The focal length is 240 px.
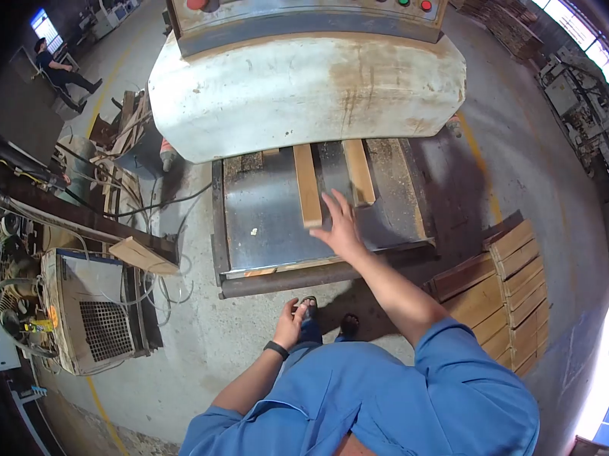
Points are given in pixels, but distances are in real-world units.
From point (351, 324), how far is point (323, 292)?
268 millimetres

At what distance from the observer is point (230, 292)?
0.656 m

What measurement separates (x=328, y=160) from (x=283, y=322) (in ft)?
1.652

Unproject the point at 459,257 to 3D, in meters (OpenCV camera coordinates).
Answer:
(1.208, 0.221, 1.538)

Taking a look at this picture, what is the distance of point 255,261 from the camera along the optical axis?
665mm

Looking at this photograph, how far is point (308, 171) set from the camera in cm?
65.1

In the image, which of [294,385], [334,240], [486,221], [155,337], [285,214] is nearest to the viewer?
[294,385]

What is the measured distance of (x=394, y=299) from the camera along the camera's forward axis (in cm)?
42.1

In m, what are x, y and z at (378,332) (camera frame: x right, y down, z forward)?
(0.486, 0.698, 1.396)

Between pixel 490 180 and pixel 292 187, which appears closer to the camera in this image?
pixel 292 187

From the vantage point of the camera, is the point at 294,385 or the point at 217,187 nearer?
the point at 294,385

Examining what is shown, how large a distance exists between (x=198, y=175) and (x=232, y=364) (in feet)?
4.519

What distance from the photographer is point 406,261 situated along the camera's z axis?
89.5 cm

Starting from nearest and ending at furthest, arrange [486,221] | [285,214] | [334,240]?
1. [334,240]
2. [285,214]
3. [486,221]

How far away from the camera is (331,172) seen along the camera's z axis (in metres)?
0.722

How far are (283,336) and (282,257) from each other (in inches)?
9.23

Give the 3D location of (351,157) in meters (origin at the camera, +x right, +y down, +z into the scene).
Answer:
(0.142, -0.219, 0.688)

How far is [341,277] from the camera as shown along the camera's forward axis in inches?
26.18

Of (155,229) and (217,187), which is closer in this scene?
(217,187)

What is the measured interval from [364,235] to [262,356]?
43.3 centimetres

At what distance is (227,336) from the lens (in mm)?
1416

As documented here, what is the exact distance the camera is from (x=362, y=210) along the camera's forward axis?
687 mm

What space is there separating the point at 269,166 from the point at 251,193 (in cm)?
10.2
